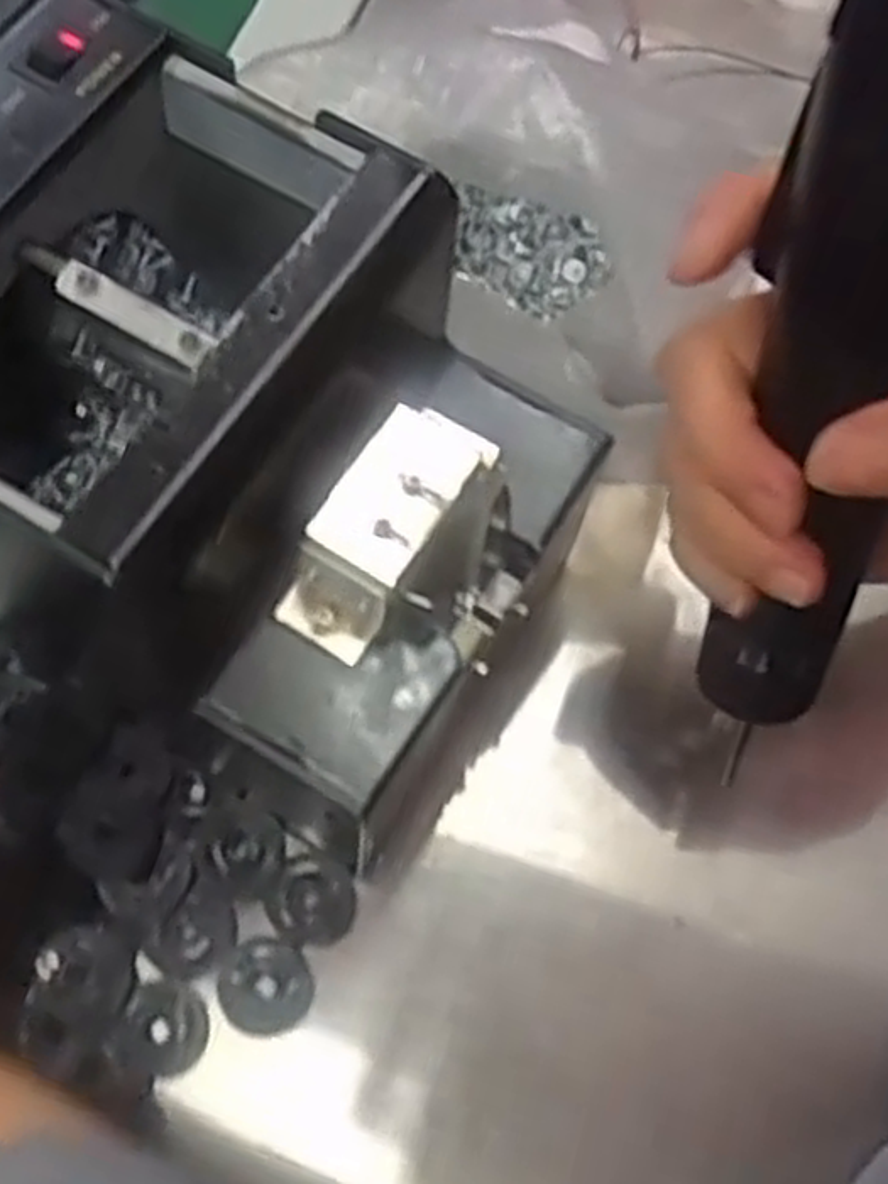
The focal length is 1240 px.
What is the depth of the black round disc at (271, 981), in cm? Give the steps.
Edges: (265, 937), (265, 1037)
True size ≈ 2.9 cm
Size in the image = 1037 − 937 = 100 px
Distance = focal length × true size ÷ size in the image = 1240 × 2.9 ÷ 100 = 36.0 cm
